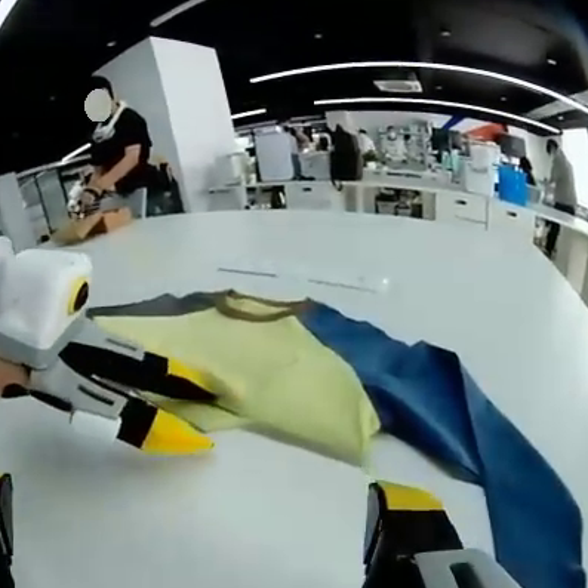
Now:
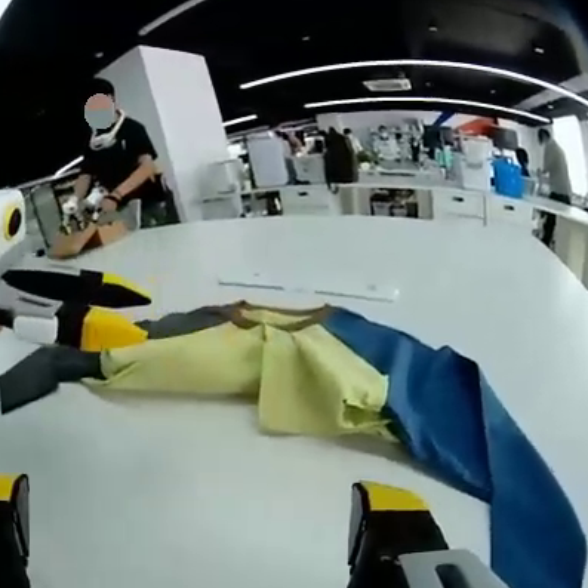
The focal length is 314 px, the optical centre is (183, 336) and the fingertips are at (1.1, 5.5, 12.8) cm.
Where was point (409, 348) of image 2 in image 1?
[381, 344]
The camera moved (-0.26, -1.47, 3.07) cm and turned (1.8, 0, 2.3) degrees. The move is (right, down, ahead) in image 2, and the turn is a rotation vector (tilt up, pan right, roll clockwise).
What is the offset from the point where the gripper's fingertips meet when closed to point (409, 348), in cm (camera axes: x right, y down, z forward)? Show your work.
Same point in image 1: (381, 344)
Lens distortion: too large to triangulate
Estimated depth ≈ 24.8 cm
Right of the camera ≈ 21.9 cm
Down from the camera ≈ 1.2 cm
From the fingertips = (right, down, depth) − fingertips = (21.9, 1.2, 24.8) − (1.1, 5.5, 12.8) = (20.8, -4.3, 12.0) cm
If I closed now, would that point be between the fingertips? no
